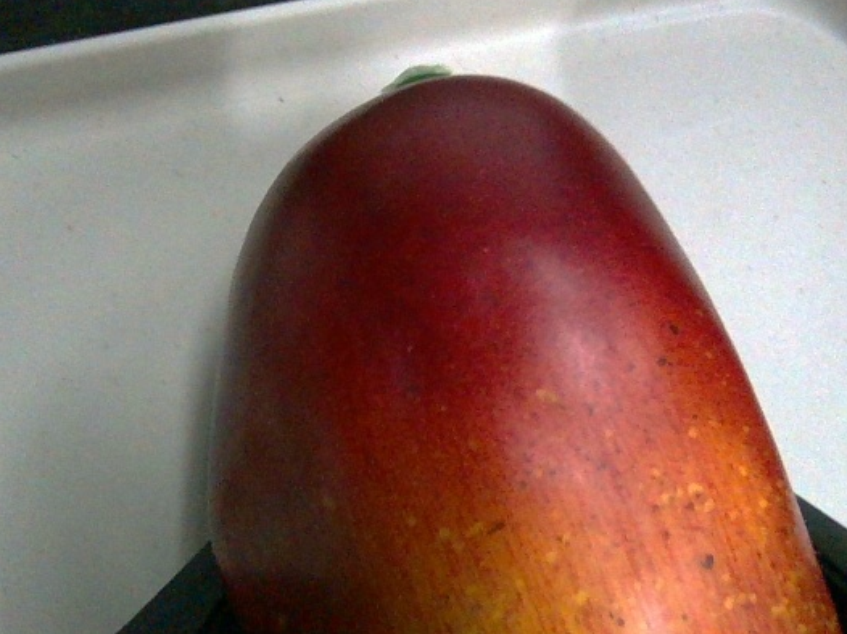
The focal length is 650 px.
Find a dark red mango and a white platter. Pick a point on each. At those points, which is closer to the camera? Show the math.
Dark red mango: pixel (501, 485), depth ≈ 5.7 cm
White platter: pixel (762, 66), depth ≈ 11.7 cm
Comparison: 5.7 < 11.7
Answer: dark red mango
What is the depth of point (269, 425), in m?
0.07
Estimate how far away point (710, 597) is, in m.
0.06
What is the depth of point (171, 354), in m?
0.11
